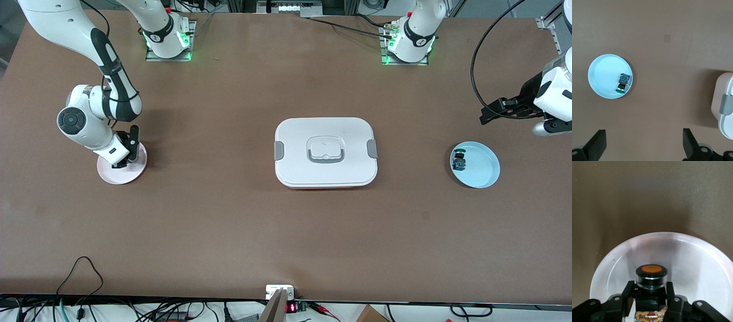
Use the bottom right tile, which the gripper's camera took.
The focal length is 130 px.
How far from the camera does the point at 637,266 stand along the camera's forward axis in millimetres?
152

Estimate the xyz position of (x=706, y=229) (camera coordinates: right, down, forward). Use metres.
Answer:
(0.059, -0.013, 0.139)

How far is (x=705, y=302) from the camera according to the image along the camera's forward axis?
10.7cm

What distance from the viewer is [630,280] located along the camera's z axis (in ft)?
0.52

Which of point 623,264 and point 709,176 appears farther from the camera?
point 623,264

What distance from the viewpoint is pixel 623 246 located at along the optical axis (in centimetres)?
13.9

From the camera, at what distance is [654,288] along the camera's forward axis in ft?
0.45

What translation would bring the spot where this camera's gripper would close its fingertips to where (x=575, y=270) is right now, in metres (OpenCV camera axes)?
(-0.097, -0.023, 0.007)

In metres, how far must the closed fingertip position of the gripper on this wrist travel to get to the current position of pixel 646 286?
0.03

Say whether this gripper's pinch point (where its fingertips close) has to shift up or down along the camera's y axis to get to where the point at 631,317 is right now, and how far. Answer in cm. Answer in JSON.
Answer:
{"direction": "down", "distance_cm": 3.6}

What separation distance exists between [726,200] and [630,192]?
101mm

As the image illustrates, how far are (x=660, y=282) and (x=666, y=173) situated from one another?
0.11 meters

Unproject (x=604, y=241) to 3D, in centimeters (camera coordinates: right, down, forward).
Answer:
(-5.7, 0.0, 15.7)

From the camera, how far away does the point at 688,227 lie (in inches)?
5.56

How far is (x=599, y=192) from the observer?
5.65 inches

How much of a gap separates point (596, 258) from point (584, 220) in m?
0.05

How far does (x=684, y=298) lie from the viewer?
0.406 ft

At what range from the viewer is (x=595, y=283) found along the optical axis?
0.508ft

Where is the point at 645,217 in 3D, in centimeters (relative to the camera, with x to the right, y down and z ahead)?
(-0.7, -2.6, 14.4)

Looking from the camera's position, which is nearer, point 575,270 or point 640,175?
point 640,175

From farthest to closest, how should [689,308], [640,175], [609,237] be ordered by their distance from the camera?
[609,237], [640,175], [689,308]

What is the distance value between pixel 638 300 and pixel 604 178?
13.4 cm

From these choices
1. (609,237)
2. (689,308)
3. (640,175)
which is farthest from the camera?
(609,237)

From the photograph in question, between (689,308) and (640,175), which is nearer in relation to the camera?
(689,308)

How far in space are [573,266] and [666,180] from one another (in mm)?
153

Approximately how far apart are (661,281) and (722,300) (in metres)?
0.08

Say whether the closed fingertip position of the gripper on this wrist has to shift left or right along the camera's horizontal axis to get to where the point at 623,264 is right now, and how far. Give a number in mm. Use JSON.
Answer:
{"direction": "left", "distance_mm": 32}
